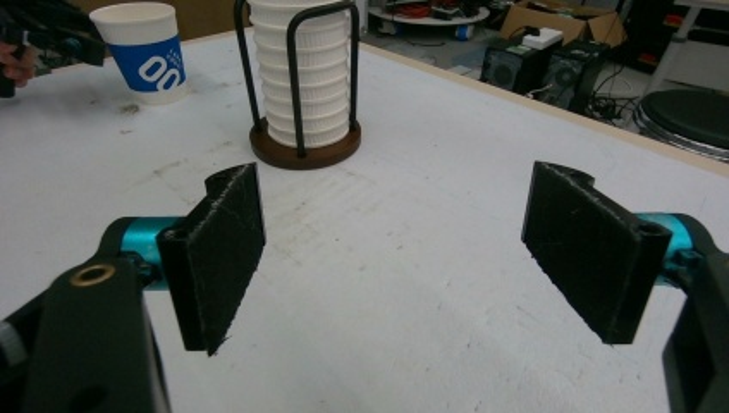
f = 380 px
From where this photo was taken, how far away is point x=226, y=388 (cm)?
18.5 cm
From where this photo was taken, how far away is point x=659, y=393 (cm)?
18.8 cm
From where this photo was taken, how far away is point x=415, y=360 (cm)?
19.8 cm
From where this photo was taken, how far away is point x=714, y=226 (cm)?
28.5 cm
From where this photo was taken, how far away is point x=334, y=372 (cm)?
19.3 cm
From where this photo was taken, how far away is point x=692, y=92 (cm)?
101.9 cm
